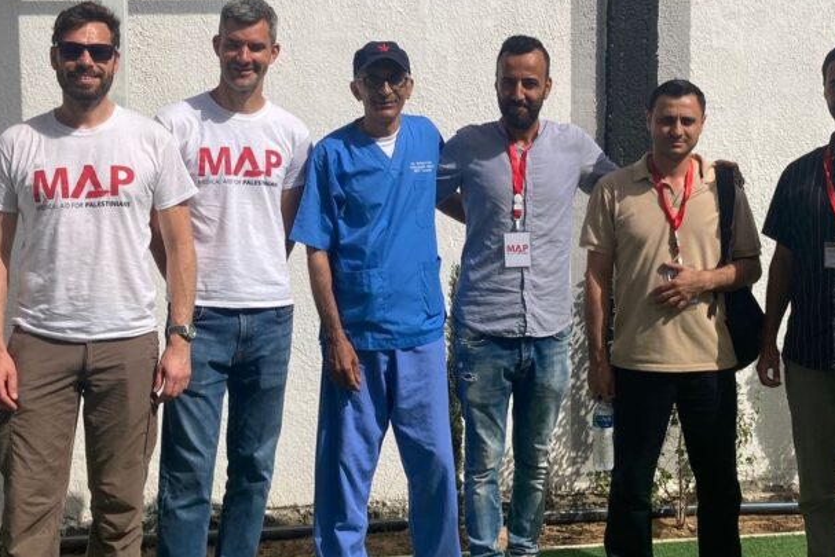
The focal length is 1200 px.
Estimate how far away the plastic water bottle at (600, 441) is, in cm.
614.5
